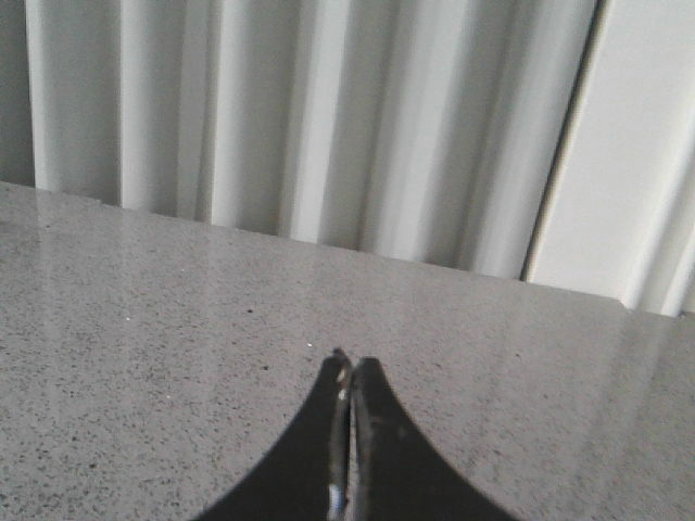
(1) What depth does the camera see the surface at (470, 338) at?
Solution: 51.9 cm
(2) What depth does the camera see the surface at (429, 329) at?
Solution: 52.2 cm
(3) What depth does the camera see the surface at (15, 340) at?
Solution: 40.2 cm
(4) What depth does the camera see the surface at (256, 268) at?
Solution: 59.6 cm
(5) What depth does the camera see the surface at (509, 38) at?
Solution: 60.7 cm
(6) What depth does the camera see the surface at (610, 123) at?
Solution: 60.4 cm
